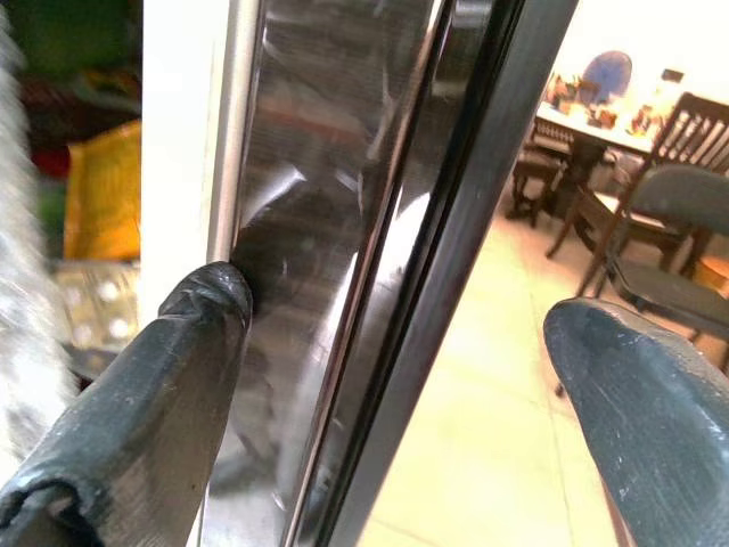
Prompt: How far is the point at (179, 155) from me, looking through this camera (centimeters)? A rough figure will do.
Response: 10 centimeters

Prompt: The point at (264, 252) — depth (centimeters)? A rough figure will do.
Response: 10 centimeters

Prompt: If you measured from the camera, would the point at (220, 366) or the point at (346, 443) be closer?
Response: the point at (220, 366)

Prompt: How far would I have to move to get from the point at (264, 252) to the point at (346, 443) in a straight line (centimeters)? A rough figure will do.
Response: 6 centimeters

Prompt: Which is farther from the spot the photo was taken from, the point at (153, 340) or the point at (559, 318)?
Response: the point at (559, 318)

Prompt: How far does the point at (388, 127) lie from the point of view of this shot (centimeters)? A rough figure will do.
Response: 9 centimeters

